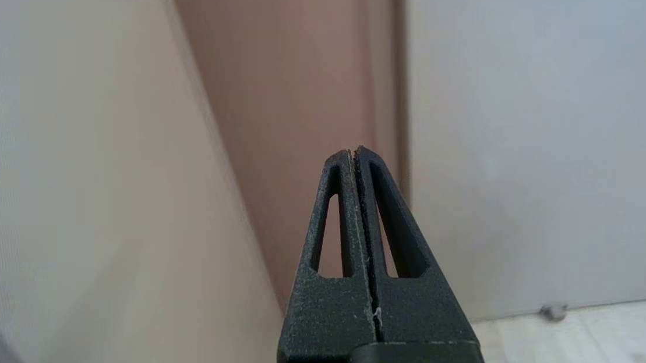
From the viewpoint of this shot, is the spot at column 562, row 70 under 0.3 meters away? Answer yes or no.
no
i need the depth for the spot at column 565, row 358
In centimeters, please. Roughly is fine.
about 78 centimeters
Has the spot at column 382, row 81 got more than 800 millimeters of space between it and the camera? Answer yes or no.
no
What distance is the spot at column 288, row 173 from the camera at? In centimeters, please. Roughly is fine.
about 70 centimeters
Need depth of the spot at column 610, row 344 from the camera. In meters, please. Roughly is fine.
about 0.79 meters
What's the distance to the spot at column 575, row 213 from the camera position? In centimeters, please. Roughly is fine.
about 69 centimeters
